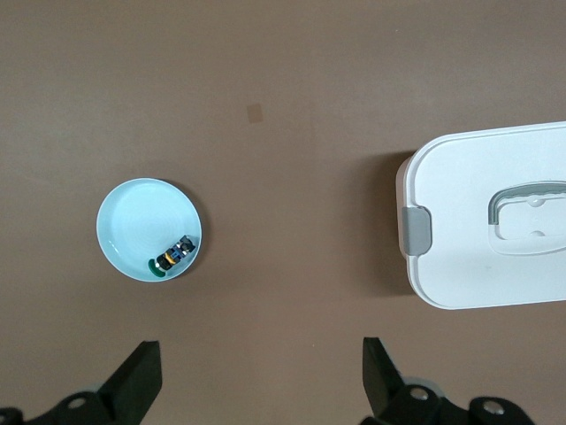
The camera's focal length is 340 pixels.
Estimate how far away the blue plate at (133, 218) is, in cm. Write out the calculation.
Real size: about 18.5 cm
Edges: (96, 230), (201, 230)
Size in pixels = 201 - 96 = 105 px
Depth = focal length * real size / size in pixels = 340 * 18.5 / 105 = 59.9 cm
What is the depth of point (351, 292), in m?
0.624
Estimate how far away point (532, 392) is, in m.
0.648
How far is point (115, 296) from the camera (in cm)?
63.5
